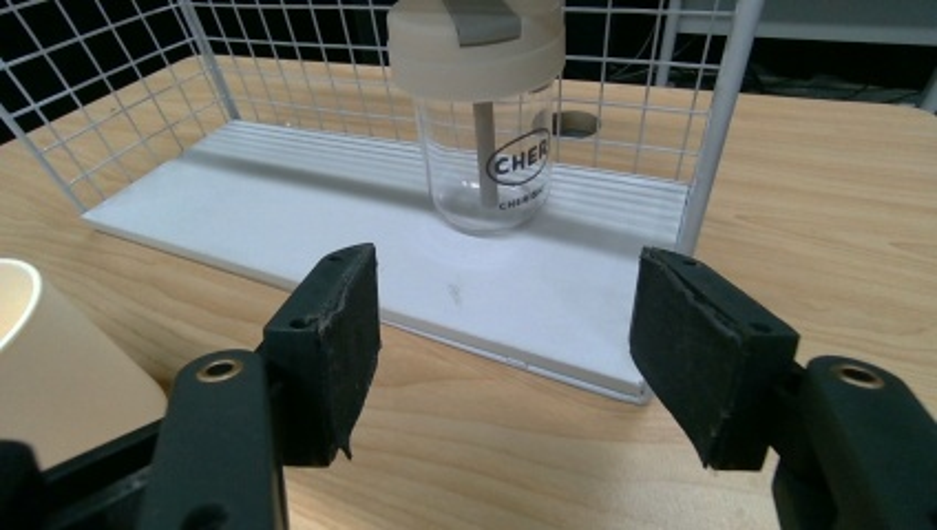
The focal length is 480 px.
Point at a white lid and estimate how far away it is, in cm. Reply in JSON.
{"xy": [443, 71], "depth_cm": 20.3}
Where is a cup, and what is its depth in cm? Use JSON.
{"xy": [80, 396], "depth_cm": 17.4}
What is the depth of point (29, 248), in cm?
35.0
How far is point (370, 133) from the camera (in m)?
0.418
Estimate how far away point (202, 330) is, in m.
0.269
